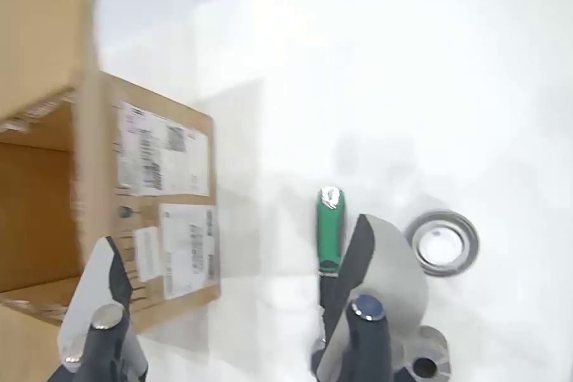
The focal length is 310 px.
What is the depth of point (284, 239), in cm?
35.4
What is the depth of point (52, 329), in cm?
31.5
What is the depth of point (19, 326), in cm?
35.4
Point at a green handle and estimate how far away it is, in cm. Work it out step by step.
Position in the image: (331, 212)
Endpoints: (331, 186), (331, 275)
Apparent size = 275 - 186 = 89 px
True size: about 8.7 cm
Depth = focal length * true size / apparent size = 310 * 8.7 / 89 = 30.3 cm
